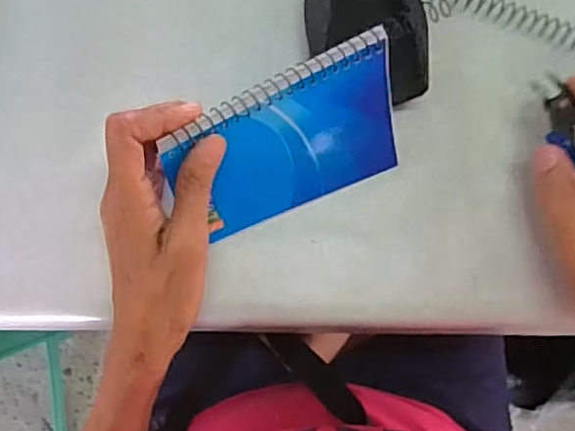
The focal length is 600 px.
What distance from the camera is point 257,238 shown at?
0.367m

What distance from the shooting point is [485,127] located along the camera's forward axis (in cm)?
39.8

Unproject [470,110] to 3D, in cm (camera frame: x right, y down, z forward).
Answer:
(10.3, -6.0, 39.9)

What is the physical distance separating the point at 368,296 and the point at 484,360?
0.763ft

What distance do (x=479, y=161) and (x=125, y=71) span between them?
0.725ft

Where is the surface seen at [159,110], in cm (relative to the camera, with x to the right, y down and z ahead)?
(-6.4, -5.1, 29.4)

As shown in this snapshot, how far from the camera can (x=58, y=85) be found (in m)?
0.367

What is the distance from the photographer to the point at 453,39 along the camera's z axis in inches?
15.73

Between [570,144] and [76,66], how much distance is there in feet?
0.946

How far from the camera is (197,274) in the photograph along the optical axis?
0.307m

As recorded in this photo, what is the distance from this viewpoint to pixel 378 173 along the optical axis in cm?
38.5

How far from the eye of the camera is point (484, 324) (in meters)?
0.379

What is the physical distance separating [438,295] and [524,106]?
12.2cm

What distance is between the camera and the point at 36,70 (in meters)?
0.365

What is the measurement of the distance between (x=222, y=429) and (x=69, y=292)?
171 mm

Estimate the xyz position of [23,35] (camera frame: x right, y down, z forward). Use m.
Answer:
(-0.169, -0.115, 0.368)

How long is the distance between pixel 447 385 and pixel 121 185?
1.192 feet

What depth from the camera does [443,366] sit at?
21.29 inches
